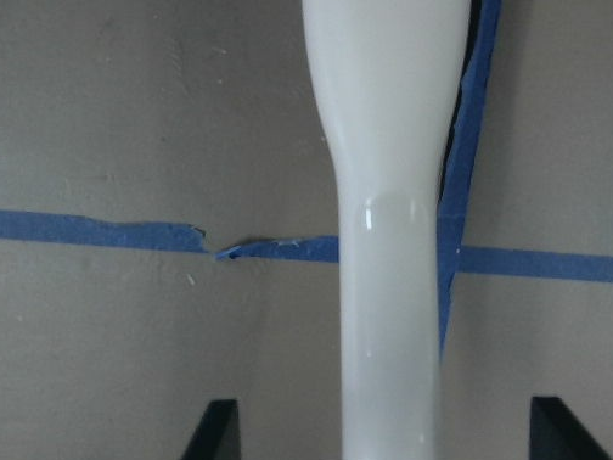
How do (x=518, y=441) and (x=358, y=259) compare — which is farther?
(x=518, y=441)

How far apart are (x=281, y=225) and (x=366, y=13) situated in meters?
0.087

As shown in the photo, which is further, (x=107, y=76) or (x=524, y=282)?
(x=524, y=282)

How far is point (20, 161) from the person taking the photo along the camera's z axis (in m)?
0.184

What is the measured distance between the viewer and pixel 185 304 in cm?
20.0

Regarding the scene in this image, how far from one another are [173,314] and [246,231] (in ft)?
0.132

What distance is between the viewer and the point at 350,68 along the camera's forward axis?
12.3 centimetres

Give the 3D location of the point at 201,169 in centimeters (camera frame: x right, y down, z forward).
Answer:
(-3.4, -2.0, 18.5)

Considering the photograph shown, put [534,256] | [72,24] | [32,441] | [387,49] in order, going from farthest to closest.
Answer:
1. [32,441]
2. [534,256]
3. [72,24]
4. [387,49]

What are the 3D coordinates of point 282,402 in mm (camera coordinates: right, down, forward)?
(-9, 64, 213)

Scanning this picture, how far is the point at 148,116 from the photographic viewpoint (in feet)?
0.589

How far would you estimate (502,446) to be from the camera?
8.62 inches

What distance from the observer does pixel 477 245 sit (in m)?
0.193

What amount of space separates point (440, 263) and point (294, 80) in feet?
0.261

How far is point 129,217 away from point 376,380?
0.344 ft

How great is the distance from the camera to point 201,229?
19.1cm

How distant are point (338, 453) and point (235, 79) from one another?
0.475 ft

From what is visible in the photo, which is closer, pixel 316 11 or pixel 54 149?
pixel 316 11

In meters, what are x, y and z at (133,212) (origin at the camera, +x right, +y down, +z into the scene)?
(-0.057, -0.006, 0.190)

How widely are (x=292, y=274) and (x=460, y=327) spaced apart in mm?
64

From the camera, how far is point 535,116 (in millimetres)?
178

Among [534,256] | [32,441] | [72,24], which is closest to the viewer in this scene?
[72,24]

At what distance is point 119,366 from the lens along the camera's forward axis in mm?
208
